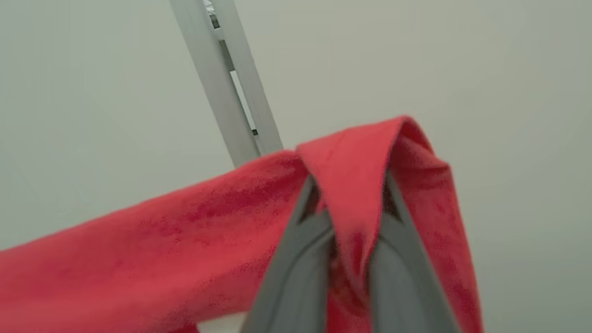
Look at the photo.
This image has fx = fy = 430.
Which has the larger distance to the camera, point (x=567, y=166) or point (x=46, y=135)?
Looking at point (x=567, y=166) and point (x=46, y=135), the one further back is point (x=46, y=135).
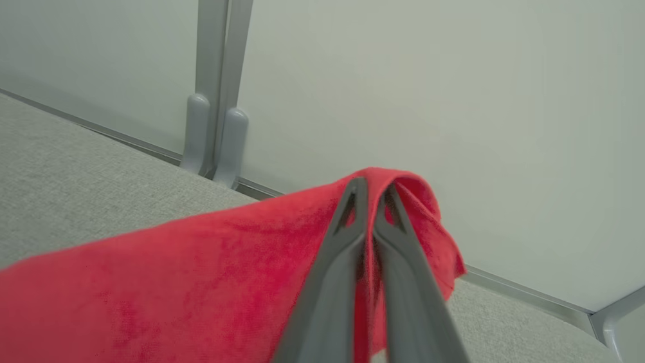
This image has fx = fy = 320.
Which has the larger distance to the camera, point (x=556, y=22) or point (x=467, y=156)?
Looking at point (x=556, y=22) and point (x=467, y=156), the one further back is point (x=467, y=156).
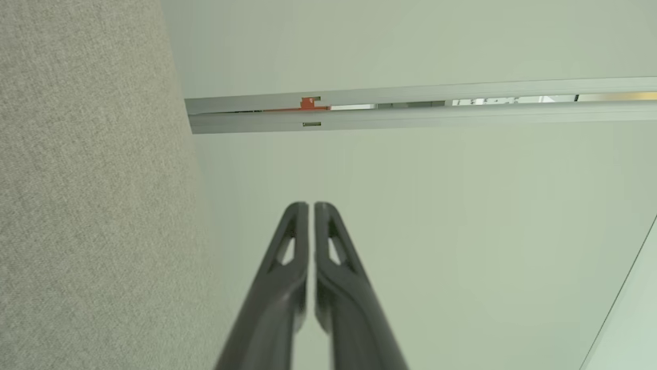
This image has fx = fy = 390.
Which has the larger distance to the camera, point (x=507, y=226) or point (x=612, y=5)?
Looking at point (x=507, y=226) and point (x=612, y=5), the one further back is point (x=507, y=226).
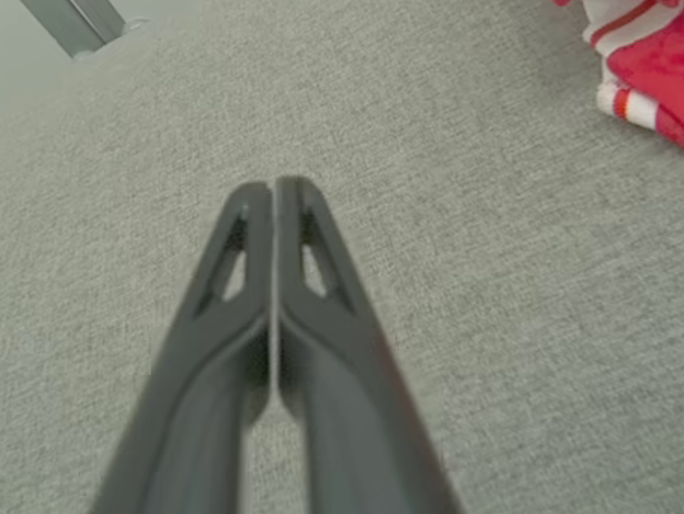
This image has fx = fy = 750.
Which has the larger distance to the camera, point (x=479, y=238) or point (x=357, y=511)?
Looking at point (x=479, y=238) and point (x=357, y=511), the one further back is point (x=479, y=238).
